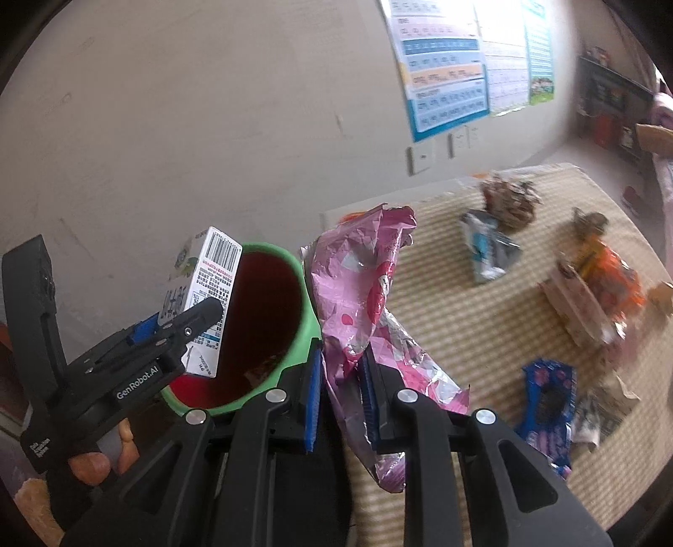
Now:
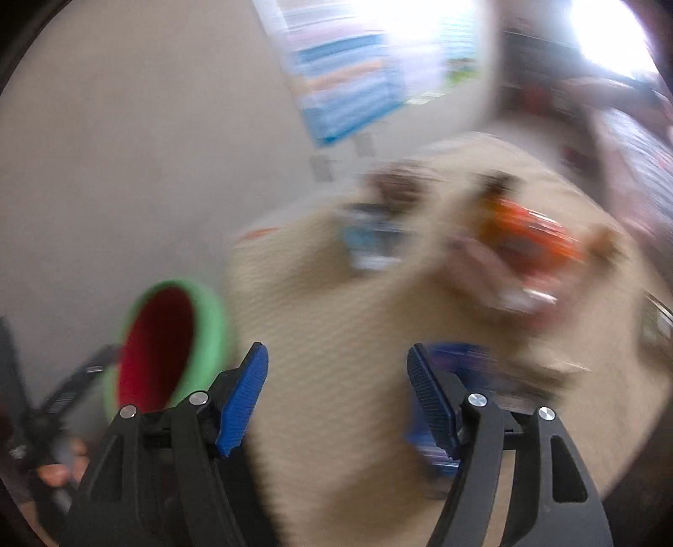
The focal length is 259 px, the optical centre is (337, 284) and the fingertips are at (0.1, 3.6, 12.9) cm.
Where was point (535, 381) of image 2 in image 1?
[604, 406]
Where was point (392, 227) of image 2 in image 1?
[507, 240]
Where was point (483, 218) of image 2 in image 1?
[579, 250]
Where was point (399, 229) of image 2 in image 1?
[511, 244]
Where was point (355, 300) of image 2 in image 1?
[465, 302]
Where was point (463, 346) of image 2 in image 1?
[562, 366]
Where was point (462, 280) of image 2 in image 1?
[566, 305]
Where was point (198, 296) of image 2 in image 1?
[299, 271]
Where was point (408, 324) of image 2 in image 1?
[513, 335]
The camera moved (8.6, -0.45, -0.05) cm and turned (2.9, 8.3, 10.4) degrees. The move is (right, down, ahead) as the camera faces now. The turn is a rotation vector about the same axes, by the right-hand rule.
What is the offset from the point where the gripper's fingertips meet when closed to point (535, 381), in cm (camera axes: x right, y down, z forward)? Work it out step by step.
Match in image 1: (604, 406)
Lens distortion: too large to triangulate
Depth ≈ 15.8 cm
Right of the camera ≈ 16.6 cm
Down from the camera ≈ 8.2 cm
From the fingertips = (right, down, depth) - fingertips = (16.6, 8.2, 15.8) - (0.1, 3.6, 12.9) = (16.5, 4.6, 2.9) cm
Between the fingers? no
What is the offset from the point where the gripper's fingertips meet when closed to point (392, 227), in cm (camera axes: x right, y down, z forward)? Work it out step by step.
Match in image 1: (507, 240)
Lens distortion: too large to triangulate
Depth ≈ 27.4 cm
Right of the camera ≈ 6.1 cm
Down from the camera ≈ -6.1 cm
From the fingertips = (right, down, depth) - fingertips = (6.1, -6.1, 27.4) - (0.1, 3.6, 12.9) = (6.0, -9.7, 14.5) cm
Between the fingers? no
